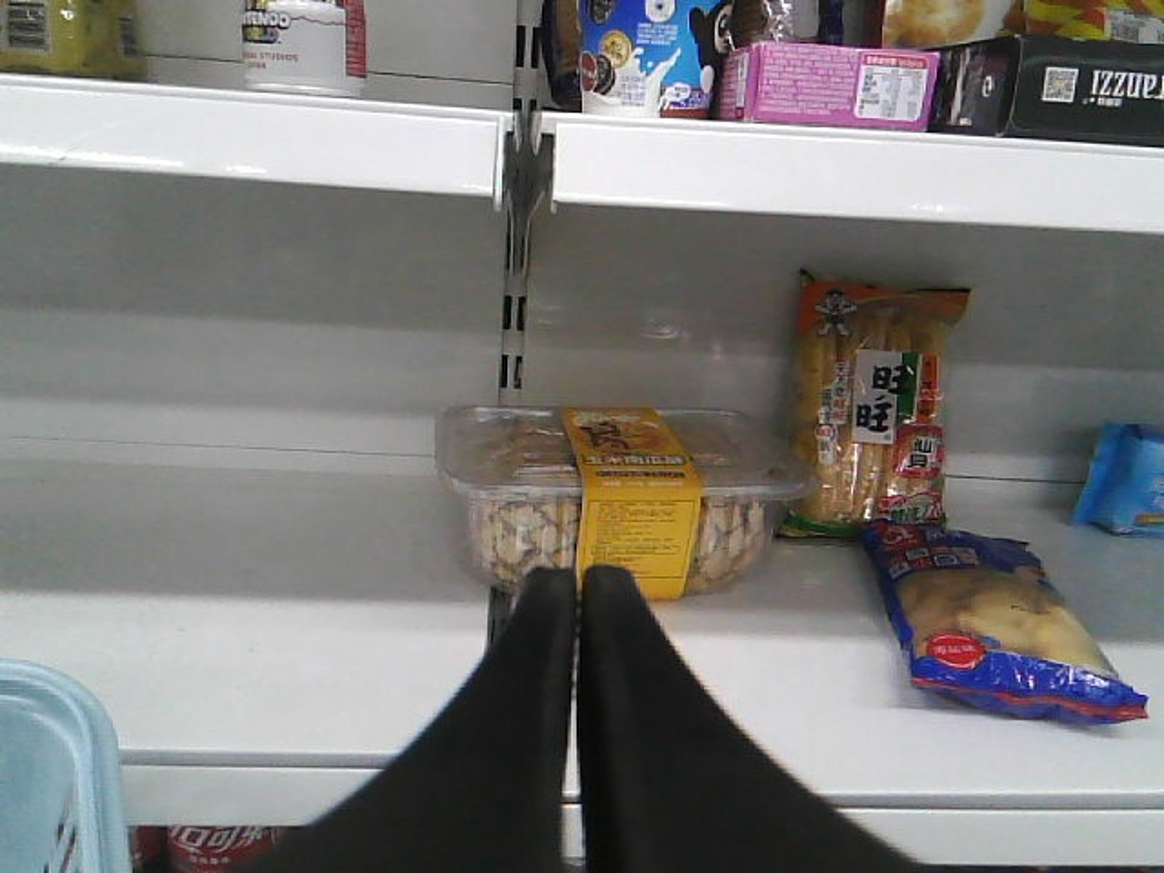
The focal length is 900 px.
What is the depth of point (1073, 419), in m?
0.771
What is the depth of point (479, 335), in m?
0.721
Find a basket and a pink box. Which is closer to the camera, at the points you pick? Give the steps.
Basket: pixel (62, 817), depth ≈ 33.5 cm
Pink box: pixel (782, 82), depth ≈ 40.3 cm
Depths: 33.5 < 40.3
Answer: basket
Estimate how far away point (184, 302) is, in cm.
70.2
